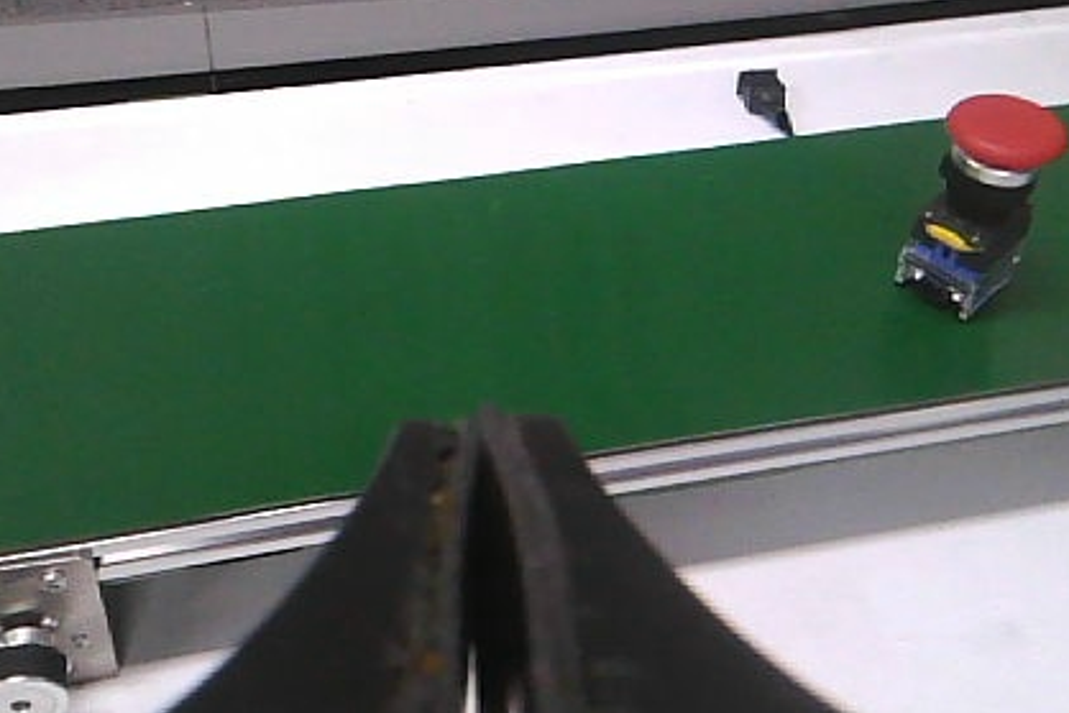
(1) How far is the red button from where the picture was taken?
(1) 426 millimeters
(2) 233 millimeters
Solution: 1
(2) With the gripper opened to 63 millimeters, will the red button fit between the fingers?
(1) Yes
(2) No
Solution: 1
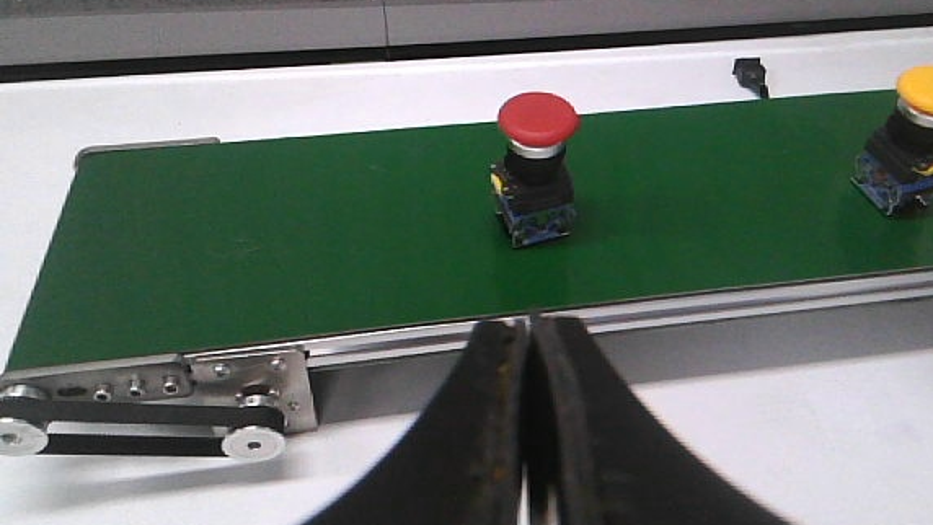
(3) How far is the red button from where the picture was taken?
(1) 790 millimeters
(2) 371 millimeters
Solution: 2
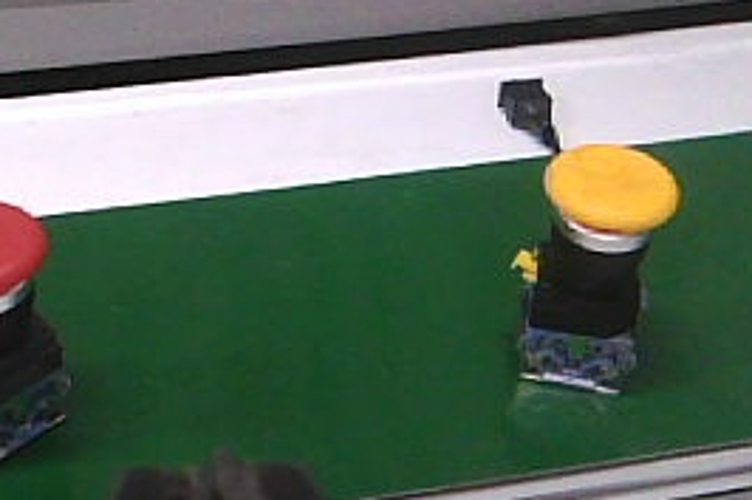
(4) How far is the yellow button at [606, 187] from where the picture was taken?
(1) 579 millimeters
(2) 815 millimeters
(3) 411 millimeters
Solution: 3
